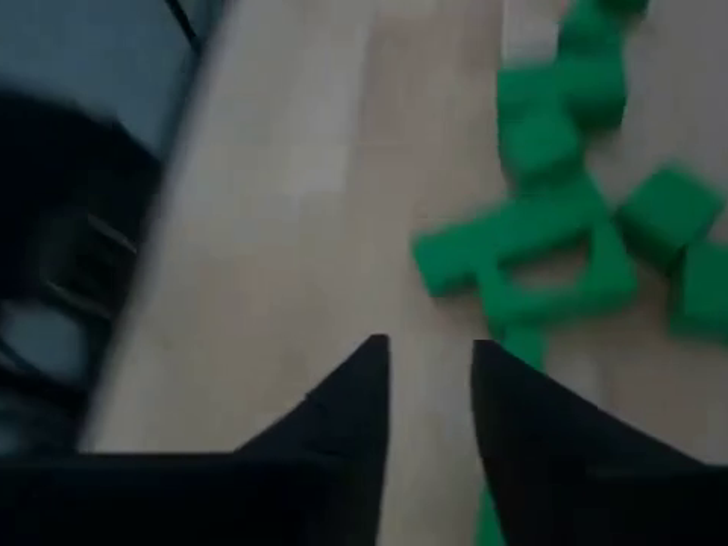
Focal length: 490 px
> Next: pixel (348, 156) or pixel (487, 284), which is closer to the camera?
Pretty sure it's pixel (487, 284).
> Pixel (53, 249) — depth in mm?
Close to 256 mm.
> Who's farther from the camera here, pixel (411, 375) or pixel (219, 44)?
That would be pixel (219, 44).
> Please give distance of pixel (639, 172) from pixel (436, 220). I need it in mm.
Approximately 103 mm.
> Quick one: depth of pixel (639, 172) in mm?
I'd estimate 237 mm.
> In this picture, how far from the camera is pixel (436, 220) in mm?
Approximately 258 mm.
